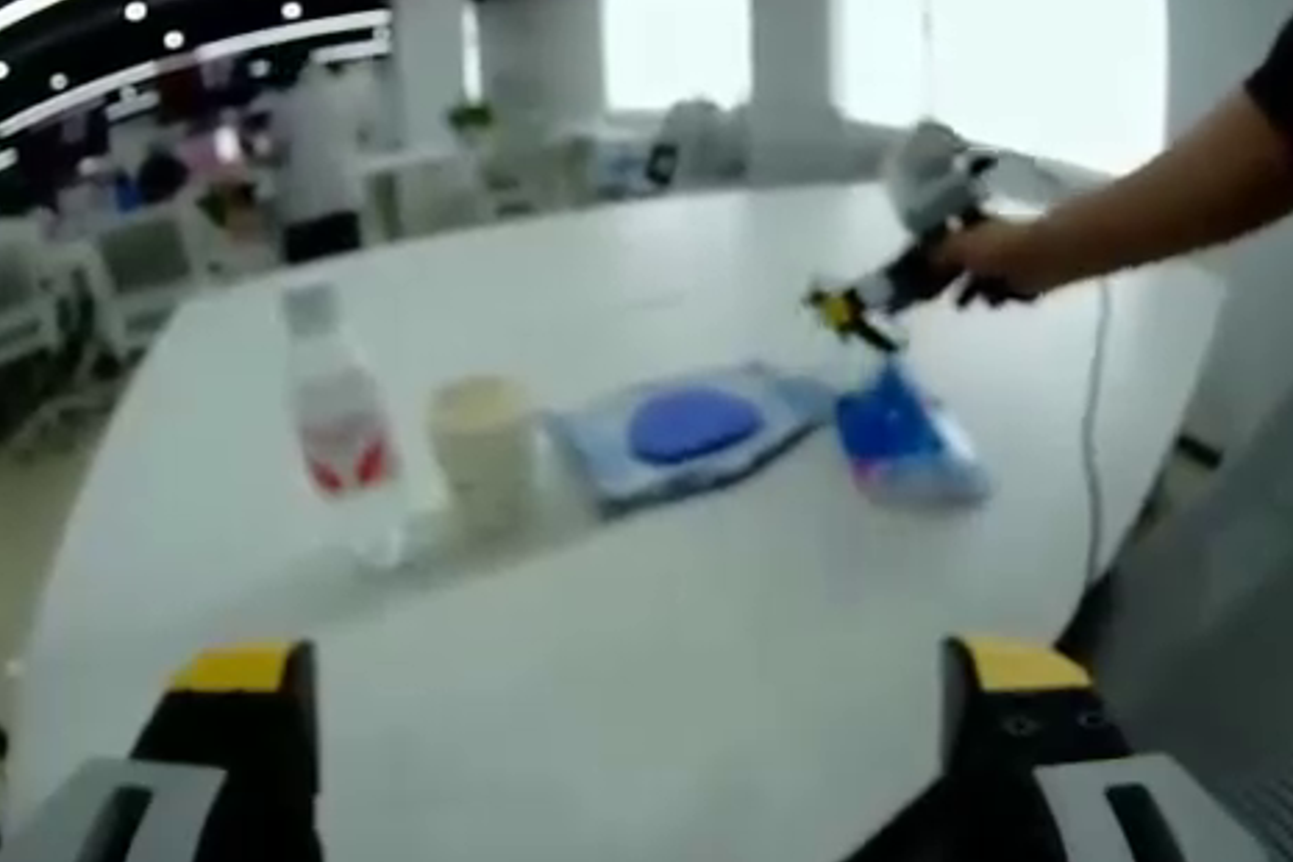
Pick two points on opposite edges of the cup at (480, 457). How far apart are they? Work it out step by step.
Physical span: about 5.6 cm
Edges: (437, 457), (532, 457)
Apparent span = 532 - 437 = 95 px
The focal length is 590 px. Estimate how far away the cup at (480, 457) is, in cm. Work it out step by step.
Depth = focal length * physical span / apparent span = 590 * 5.6 / 95 = 34.8 cm
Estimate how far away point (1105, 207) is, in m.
0.27
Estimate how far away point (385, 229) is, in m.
3.19
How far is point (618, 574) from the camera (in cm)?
32.9
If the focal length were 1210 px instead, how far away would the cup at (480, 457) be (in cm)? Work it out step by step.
Depth = focal length * physical span / apparent span = 1210 * 5.6 / 95 = 71.3 cm
